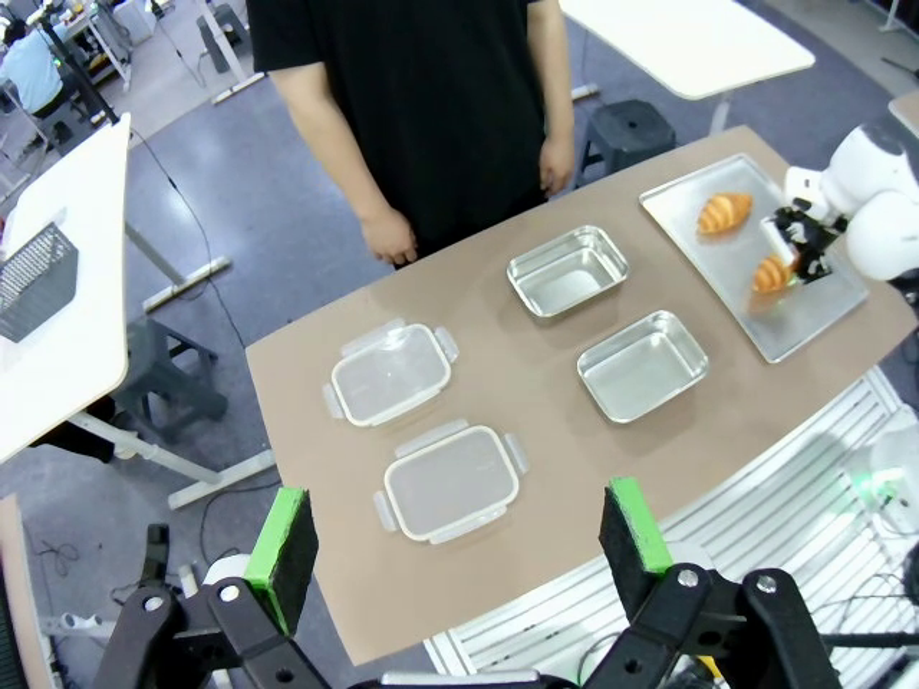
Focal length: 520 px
To retreat from the tray at pixel (x=652, y=359), should a gripper at the image's centre head left or right in the picture?
=> left
To spot the croissant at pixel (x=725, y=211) near the beginning of an edge-to-edge sweep of the photo, should the sweep begin at the left or right edge?
=> right
In a selfie-style mirrored version of this photo, is the croissant on the left side?
=> yes
